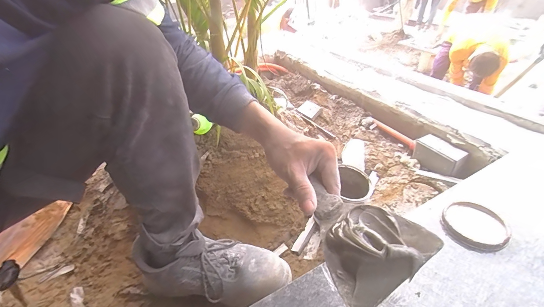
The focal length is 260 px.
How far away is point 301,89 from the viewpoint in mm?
1261

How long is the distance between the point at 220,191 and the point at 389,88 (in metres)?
0.828

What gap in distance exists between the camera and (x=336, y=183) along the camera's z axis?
29.5 centimetres

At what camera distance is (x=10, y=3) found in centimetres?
17.3

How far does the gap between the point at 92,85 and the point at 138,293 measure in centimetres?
48.1

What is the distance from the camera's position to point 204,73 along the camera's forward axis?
37.8 cm

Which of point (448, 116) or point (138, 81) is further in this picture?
point (448, 116)

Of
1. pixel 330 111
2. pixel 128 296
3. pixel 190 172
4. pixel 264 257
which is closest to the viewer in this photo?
pixel 190 172

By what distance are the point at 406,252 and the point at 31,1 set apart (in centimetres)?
34.1

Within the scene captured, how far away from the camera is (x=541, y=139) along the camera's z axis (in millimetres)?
670

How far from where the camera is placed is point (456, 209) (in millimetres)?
445

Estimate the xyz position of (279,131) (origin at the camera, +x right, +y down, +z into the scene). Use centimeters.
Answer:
(1.0, -2.8, 32.8)

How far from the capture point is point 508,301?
0.324 m

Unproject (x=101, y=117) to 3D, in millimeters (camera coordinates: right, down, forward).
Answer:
(-170, -36, 255)

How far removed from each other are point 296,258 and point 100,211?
0.537 m

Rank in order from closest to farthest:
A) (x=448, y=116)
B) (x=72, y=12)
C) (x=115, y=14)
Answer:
(x=72, y=12)
(x=115, y=14)
(x=448, y=116)

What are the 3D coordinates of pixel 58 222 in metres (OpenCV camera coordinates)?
(-0.577, 0.187, 0.693)

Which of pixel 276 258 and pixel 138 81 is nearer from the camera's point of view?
pixel 138 81

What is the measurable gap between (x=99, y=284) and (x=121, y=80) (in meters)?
0.546

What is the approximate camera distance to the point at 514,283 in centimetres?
34.1

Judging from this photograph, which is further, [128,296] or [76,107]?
[128,296]

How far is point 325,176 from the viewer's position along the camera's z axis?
300 mm

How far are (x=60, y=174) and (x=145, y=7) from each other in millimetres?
226
